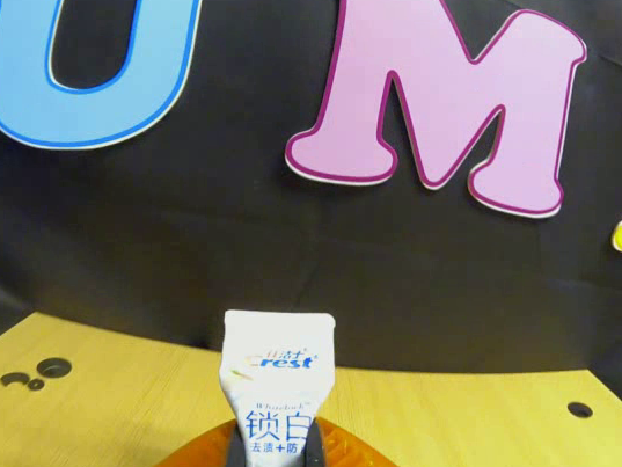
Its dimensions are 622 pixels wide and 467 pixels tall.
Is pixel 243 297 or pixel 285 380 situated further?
pixel 243 297

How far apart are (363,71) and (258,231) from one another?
0.746 feet

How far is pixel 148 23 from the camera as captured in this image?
310 millimetres

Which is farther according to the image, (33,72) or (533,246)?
(533,246)

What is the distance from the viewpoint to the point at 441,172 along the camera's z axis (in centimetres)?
37.9

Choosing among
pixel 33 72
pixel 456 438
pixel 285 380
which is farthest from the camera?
pixel 456 438

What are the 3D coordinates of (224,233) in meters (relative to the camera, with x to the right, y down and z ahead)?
(-0.099, -0.001, 0.415)

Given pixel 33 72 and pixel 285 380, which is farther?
pixel 33 72

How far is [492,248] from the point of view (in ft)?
1.365

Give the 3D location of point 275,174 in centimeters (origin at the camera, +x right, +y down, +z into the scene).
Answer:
(-3.7, -7.1, 38.5)

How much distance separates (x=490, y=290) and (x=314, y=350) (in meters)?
0.382

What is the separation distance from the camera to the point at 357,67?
13.40 inches

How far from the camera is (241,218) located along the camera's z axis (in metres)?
0.406

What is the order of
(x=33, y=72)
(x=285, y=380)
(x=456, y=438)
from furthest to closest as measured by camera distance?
(x=456, y=438), (x=33, y=72), (x=285, y=380)

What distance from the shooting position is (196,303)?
1.516 feet

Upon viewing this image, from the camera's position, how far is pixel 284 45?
335 mm

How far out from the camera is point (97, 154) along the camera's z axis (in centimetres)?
36.8

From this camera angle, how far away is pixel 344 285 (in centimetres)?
44.4

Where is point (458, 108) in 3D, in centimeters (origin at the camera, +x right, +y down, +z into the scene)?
(15.7, -15.2, 35.3)

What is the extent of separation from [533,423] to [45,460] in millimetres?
630

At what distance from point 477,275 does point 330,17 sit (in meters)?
0.374

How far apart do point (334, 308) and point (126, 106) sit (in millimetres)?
369

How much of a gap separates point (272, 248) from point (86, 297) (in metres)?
0.297
